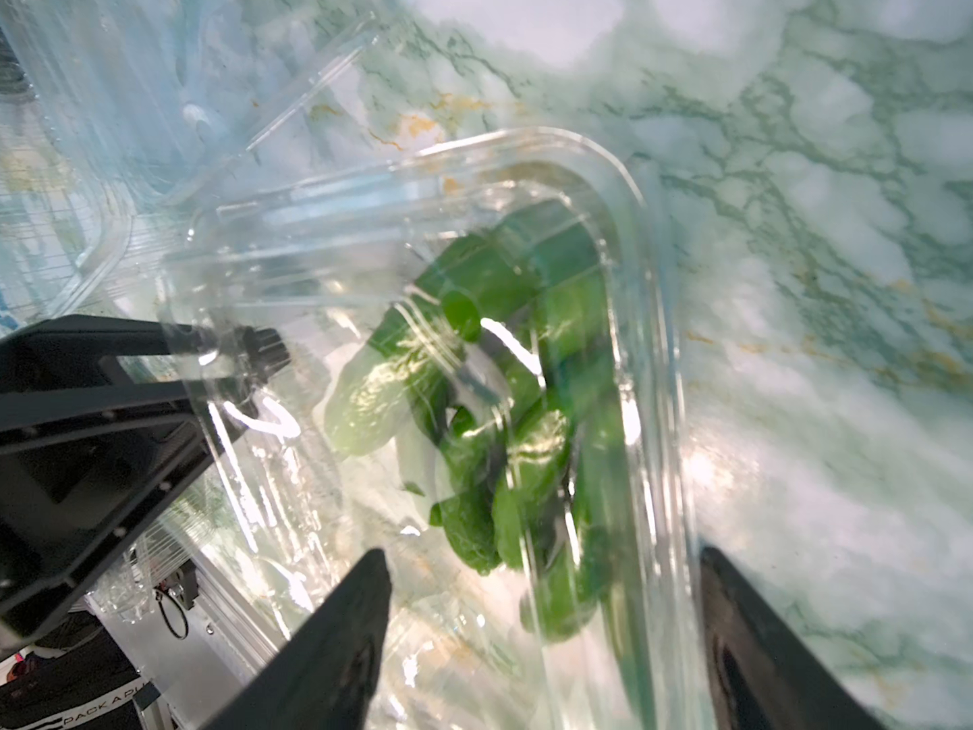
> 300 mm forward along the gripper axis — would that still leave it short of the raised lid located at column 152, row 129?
no
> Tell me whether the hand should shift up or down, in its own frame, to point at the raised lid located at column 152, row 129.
up
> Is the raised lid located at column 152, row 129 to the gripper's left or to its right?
left
